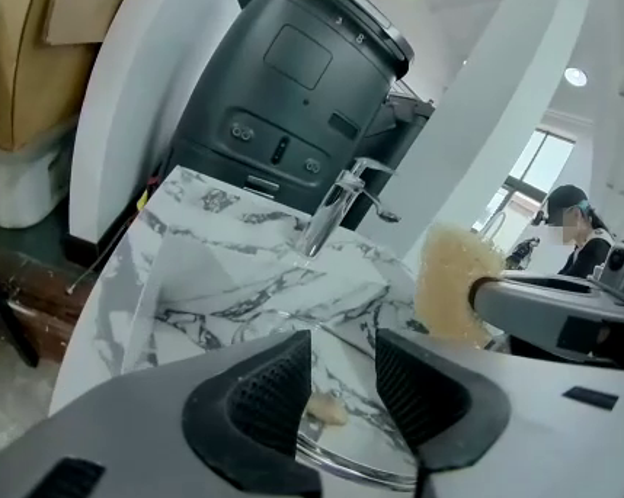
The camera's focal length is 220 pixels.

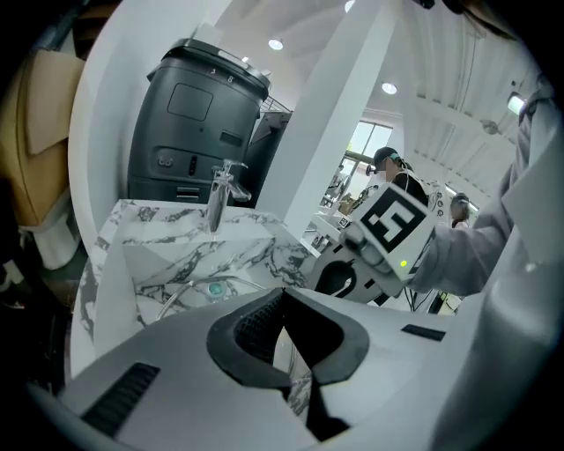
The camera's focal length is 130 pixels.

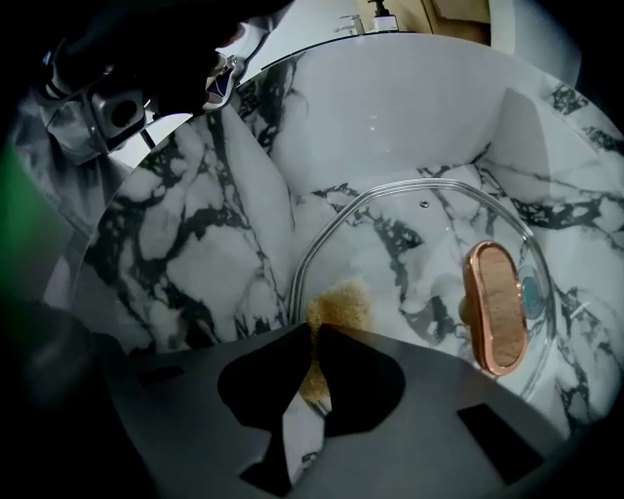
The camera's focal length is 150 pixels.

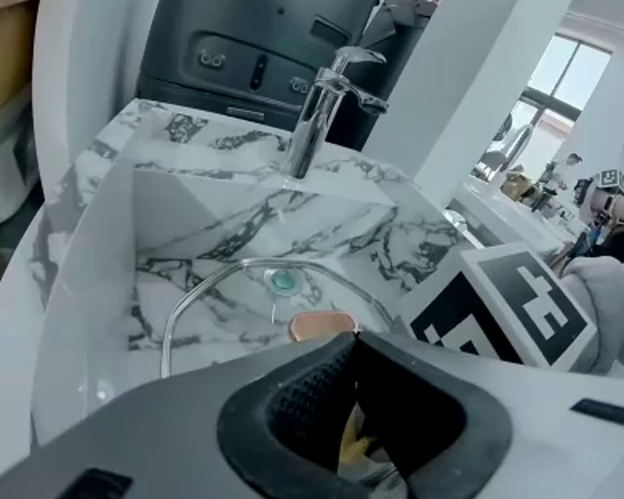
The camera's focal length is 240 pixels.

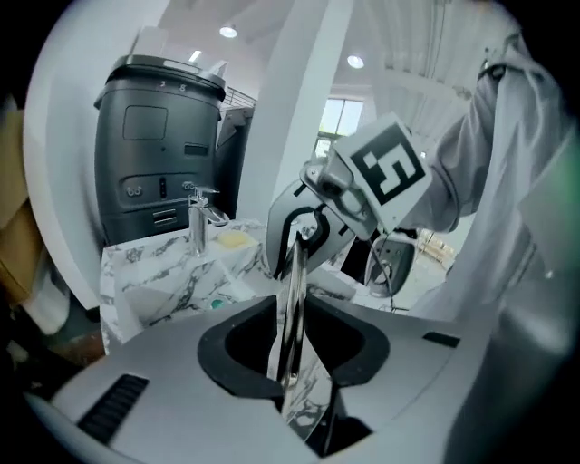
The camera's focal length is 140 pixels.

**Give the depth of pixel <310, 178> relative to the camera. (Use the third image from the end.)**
20 centimetres

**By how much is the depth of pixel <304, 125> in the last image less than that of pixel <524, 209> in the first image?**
290 centimetres

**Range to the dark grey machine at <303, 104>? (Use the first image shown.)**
55 centimetres

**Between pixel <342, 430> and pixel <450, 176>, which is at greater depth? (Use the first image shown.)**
pixel <450, 176>

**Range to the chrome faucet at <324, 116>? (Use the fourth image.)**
27 centimetres

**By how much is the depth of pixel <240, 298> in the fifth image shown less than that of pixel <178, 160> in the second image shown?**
7 centimetres

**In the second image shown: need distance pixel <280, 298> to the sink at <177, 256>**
27 centimetres

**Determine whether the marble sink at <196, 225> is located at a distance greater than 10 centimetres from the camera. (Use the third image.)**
no

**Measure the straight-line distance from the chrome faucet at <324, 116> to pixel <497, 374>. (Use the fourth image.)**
30 centimetres

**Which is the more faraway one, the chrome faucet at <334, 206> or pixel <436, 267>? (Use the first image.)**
the chrome faucet at <334, 206>

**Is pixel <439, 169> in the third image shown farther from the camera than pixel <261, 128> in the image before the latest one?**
no

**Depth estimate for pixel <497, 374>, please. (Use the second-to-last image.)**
6 centimetres

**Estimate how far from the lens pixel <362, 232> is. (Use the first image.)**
75 centimetres

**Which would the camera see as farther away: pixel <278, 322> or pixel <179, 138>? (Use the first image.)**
pixel <179, 138>

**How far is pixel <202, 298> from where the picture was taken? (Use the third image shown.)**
7 centimetres

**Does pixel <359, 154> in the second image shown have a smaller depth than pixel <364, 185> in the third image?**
no

